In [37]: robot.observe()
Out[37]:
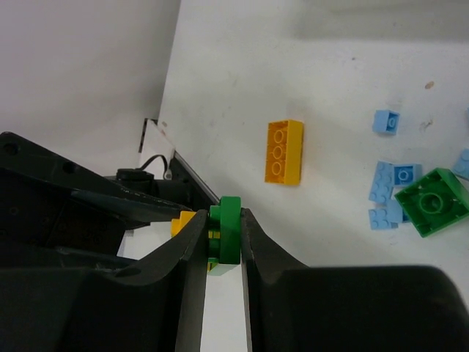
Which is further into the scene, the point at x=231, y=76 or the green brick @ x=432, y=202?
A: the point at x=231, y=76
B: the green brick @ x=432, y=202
A
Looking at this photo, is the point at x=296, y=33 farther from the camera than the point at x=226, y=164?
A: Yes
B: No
B
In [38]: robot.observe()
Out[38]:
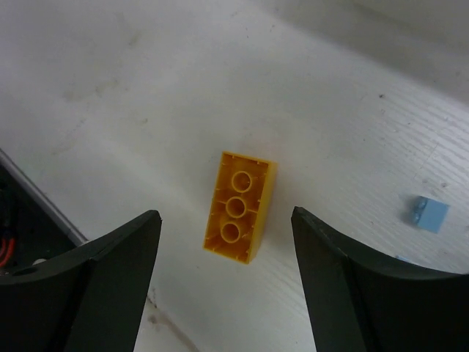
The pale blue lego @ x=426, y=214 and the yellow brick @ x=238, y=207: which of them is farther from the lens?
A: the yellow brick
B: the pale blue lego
A
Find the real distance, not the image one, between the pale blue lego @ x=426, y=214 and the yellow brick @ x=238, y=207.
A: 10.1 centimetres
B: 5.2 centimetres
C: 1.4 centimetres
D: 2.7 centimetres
A
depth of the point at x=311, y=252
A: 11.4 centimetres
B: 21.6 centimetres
A
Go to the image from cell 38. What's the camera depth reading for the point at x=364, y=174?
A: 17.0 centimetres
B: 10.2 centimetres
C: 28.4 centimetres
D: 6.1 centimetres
A
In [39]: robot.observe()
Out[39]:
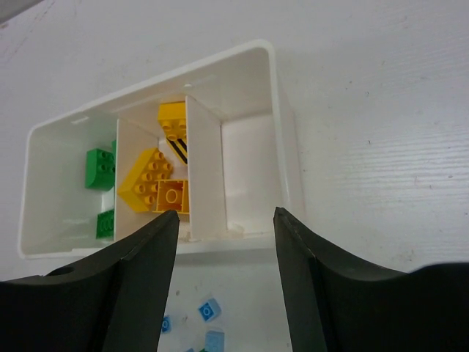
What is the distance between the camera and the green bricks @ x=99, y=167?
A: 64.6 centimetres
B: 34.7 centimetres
B
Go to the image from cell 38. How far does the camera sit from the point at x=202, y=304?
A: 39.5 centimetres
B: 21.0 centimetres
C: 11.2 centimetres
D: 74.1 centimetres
B
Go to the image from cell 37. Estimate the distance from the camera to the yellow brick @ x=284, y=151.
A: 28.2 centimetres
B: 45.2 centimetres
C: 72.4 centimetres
A
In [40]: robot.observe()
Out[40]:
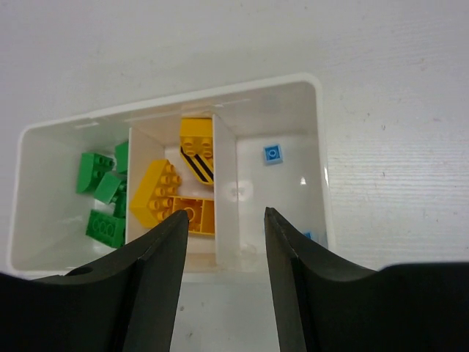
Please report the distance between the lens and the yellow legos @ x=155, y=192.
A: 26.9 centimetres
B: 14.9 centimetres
A
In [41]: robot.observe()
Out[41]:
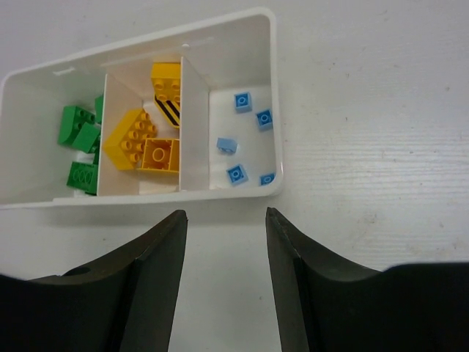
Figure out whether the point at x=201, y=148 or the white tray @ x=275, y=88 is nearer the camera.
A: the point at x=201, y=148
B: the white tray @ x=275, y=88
B
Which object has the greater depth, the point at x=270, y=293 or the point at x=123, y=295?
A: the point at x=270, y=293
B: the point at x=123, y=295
A
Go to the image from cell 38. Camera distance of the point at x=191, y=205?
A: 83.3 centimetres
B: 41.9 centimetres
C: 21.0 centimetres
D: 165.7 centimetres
C
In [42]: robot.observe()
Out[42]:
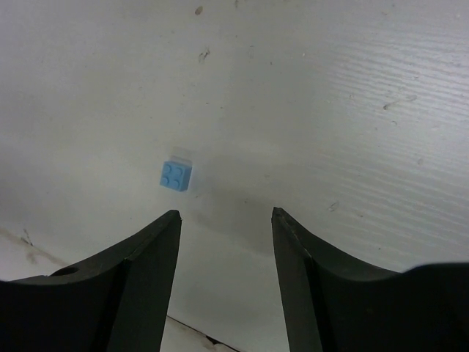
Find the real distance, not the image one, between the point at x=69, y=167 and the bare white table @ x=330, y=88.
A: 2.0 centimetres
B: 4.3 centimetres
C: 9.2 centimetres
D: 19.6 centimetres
D
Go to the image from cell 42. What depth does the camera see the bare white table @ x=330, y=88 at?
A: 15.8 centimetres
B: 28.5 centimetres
A
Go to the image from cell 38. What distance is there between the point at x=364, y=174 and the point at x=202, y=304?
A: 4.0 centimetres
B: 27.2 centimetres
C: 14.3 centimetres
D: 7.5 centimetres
C
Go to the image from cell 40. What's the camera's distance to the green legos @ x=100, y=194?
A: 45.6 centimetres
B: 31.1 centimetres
B
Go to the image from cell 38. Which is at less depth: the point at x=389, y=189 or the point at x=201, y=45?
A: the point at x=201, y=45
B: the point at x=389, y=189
B
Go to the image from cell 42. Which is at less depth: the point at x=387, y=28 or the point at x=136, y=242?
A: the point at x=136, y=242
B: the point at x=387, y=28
A
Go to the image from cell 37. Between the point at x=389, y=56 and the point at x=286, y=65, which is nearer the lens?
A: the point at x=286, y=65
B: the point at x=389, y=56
B
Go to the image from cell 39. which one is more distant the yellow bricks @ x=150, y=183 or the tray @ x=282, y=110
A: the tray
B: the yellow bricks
B
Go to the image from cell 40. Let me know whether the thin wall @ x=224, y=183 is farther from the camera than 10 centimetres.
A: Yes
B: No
A
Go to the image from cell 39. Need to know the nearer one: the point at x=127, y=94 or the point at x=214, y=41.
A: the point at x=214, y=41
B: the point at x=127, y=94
B
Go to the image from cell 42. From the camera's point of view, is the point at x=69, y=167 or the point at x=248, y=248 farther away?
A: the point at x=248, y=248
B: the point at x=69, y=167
B
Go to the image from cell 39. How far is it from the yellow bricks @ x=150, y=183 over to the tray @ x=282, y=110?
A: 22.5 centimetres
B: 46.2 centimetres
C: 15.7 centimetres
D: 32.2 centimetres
C
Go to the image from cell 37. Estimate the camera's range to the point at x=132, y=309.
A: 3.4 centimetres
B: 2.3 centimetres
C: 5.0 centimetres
C
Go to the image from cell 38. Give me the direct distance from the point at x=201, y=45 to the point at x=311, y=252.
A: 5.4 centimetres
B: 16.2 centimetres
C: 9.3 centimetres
B
